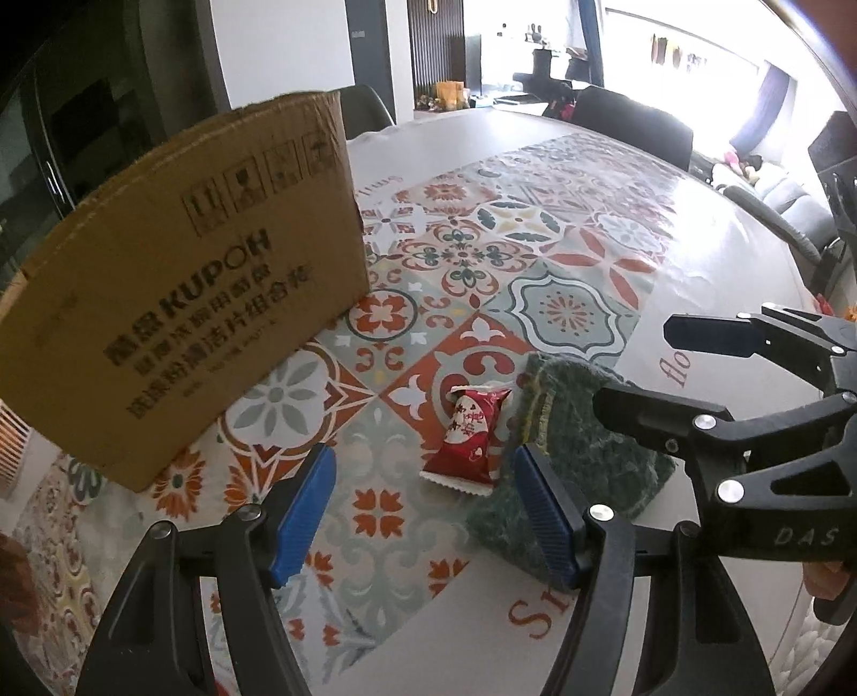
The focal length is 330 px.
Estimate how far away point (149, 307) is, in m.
0.11
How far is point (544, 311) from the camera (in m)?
0.23
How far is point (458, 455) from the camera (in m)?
0.15
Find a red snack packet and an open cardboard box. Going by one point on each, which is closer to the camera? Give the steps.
Red snack packet: at (472, 439), depth ≈ 15.4 cm
Open cardboard box: at (177, 300), depth ≈ 12.2 cm
Depths: 12.2 < 15.4
Closer to the camera: open cardboard box
